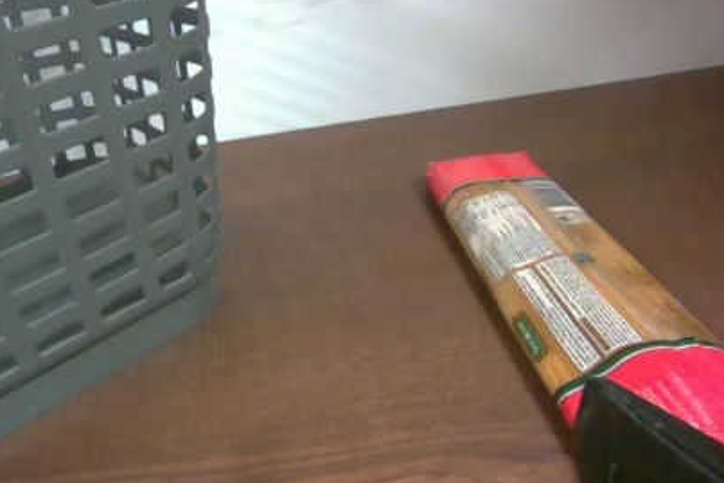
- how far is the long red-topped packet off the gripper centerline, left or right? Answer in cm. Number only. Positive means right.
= 15.9
